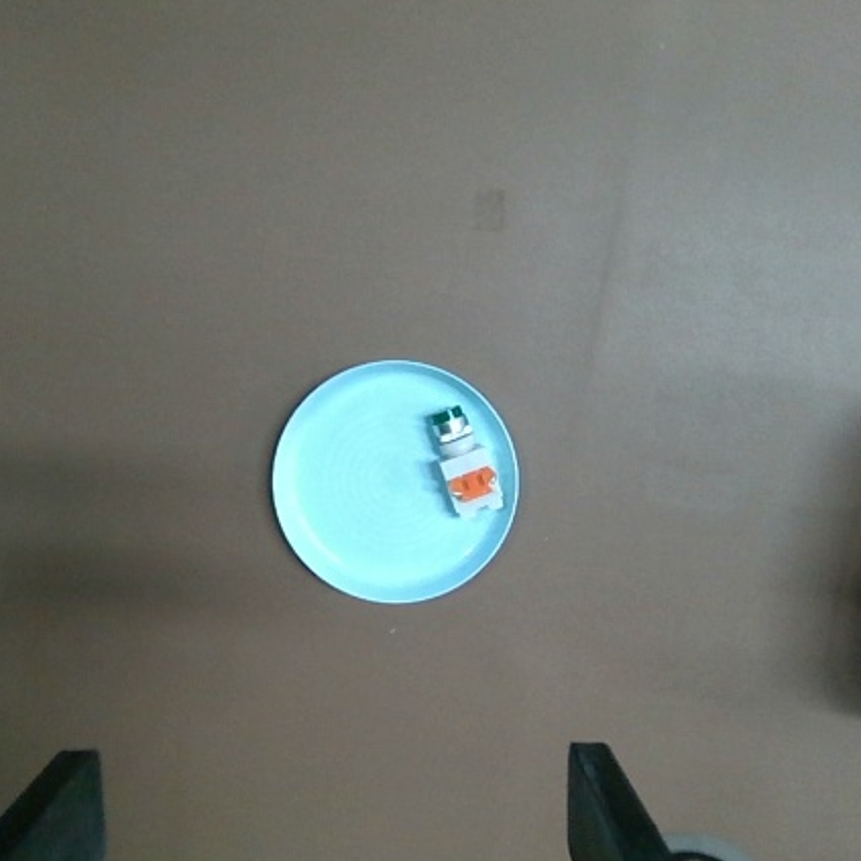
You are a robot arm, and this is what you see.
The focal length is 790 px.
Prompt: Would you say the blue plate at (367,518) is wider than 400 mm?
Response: No.

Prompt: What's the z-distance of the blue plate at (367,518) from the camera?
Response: About 60.7 cm.

